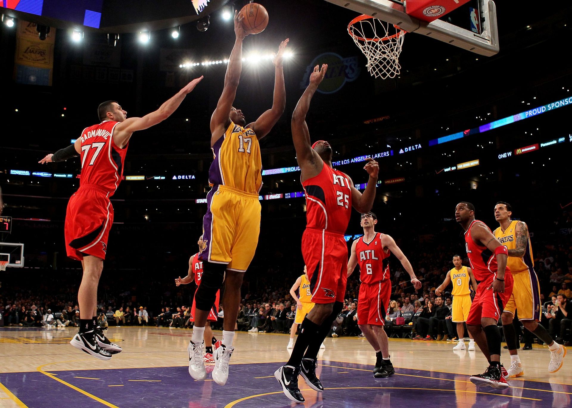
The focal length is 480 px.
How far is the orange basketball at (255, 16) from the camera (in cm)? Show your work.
Opposite edges: (253, 2), (253, 34)
Physical span ≈ 31.8 cm
Apparent span = 34 − 2 = 32 px
Depth = focal length × physical span ÷ apparent span = 480 × 31.8 ÷ 32 = 477.0 cm
